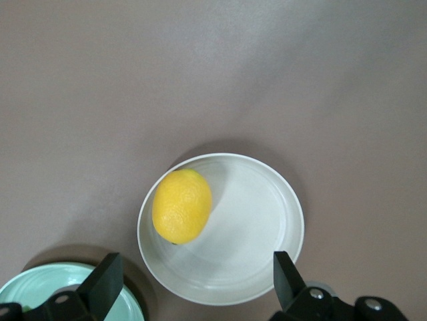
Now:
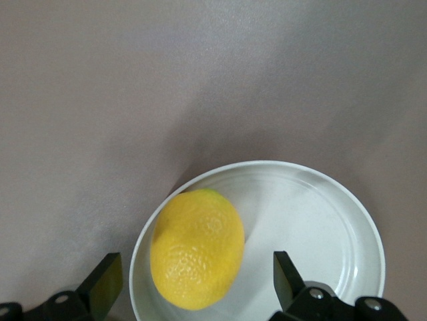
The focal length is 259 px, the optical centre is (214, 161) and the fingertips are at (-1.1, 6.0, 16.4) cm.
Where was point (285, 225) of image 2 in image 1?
[242, 197]
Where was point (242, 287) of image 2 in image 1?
[212, 237]
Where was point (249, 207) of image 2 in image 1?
[219, 184]
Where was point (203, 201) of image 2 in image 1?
[186, 175]
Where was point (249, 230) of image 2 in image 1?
[218, 199]
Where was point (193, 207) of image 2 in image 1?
[179, 179]
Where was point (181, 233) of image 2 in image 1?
[172, 193]
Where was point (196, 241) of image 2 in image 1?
[180, 198]
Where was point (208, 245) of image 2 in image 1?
[187, 201]
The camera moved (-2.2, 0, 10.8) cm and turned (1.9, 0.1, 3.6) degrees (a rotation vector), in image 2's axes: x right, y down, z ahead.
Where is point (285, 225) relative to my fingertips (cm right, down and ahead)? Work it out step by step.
Same point in image 1: (242, 197)
Lens distortion: small
Corrected for the turn = (242, 197) rotated by (-1.9, -0.1, -3.6) degrees = (244, 204)
Shift in x = 244 - 285 = -41 px
Pixels from centre = 244 - 214 = 30 px
Depth = (focal length × move right - pixels from centre × move ahead) / shift = (259 × (-2.2) - 30 × 10.8) / (-41) = (-569.8 - 324) / (-41) = -893.8 / (-41) = 21.8 cm
Right of the camera = (x - centre x) × depth / focal length = (285 - 214) × 21.8 / 259 = 6.0 cm
Down from the camera = (y - centre y) × depth / focal length = (225 - 161) × 21.8 / 259 = 5.4 cm
Offset = (right, down, depth) - fingertips = (6.0, 5.4, 21.8) - (-1.1, 6.0, 16.4) = (7.1, -0.6, 5.4) cm
Would the fingertips close on that exact spot? no
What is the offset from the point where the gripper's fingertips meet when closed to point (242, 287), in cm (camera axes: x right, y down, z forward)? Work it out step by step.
Same point in image 1: (212, 237)
Lens distortion: small
Corrected for the turn = (212, 237) rotated by (-1.9, -0.1, -3.6) degrees = (217, 246)
Shift in y = 246 - 287 = -41 px
Pixels from centre = 246 - 161 = 85 px
Depth = (focal length × move down - pixels from centre × move ahead) / shift = (259 × 0 - 85 × 10.8) / (-41) = (0 - 918) / (-41) = -918 / (-41) = 22.4 cm
Right of the camera = (x - centre x) × depth / focal length = (242 - 214) × 22.4 / 259 = 2.4 cm
Down from the camera = (y - centre y) × depth / focal length = (287 - 161) × 22.4 / 259 = 10.9 cm
Offset = (right, down, depth) - fingertips = (2.4, 10.9, 22.4) - (-1.1, 6.0, 16.4) = (3.5, 4.9, 6.0) cm
Would the fingertips close on that exact spot? no
